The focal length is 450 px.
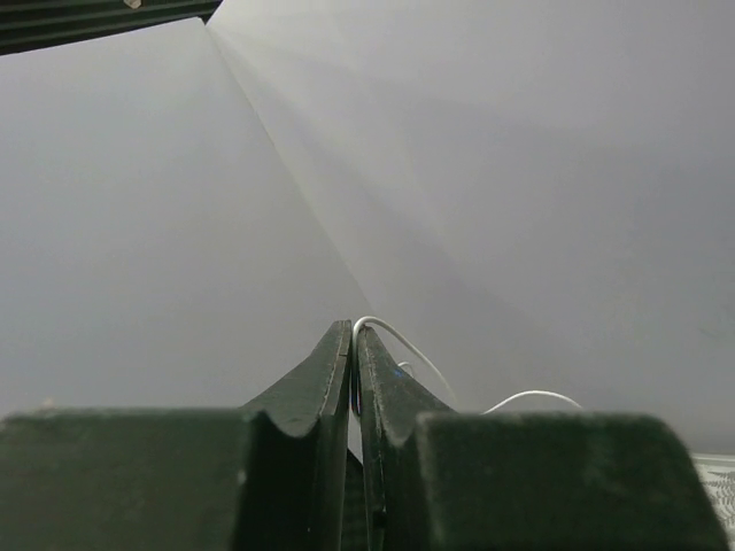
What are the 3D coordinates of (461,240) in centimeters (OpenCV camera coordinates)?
(16.9, -6.4, 74.1)

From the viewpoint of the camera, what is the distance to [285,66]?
0.75m

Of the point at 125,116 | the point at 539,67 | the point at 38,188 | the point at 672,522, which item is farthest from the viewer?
the point at 125,116

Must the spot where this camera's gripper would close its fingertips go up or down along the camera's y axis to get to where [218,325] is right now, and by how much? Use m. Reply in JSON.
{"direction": "down", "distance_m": 0.055}

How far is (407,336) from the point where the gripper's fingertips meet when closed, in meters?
0.80

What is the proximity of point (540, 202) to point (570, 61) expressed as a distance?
0.18 metres

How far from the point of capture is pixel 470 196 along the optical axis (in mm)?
690

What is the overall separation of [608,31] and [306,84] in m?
0.45

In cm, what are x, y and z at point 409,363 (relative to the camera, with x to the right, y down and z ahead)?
(10.9, 17.9, 96.8)

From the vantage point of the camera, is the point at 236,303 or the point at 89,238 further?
the point at 236,303

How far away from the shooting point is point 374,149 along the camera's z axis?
2.422 ft

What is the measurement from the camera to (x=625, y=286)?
0.63m

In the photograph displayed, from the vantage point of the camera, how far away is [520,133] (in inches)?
23.49

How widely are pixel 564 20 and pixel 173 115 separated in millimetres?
577

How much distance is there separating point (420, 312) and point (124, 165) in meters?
0.56

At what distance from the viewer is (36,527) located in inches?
1.13

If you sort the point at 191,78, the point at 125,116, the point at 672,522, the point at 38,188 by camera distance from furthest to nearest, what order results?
the point at 191,78 → the point at 125,116 → the point at 38,188 → the point at 672,522

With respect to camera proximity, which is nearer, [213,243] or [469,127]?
[469,127]

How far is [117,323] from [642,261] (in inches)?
28.37

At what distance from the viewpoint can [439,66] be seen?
0.61 meters

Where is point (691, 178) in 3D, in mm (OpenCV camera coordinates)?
(388, -118, 517)

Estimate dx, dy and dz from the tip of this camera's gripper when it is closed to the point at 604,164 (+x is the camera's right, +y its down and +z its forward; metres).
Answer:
(0.311, -0.162, 0.411)

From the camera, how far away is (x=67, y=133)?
0.61m

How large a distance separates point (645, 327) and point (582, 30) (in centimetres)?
41.1

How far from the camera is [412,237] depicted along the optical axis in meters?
0.79

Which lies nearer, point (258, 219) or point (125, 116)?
point (125, 116)

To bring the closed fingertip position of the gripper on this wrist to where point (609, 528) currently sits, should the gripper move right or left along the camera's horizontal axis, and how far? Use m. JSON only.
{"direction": "right", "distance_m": 0.018}
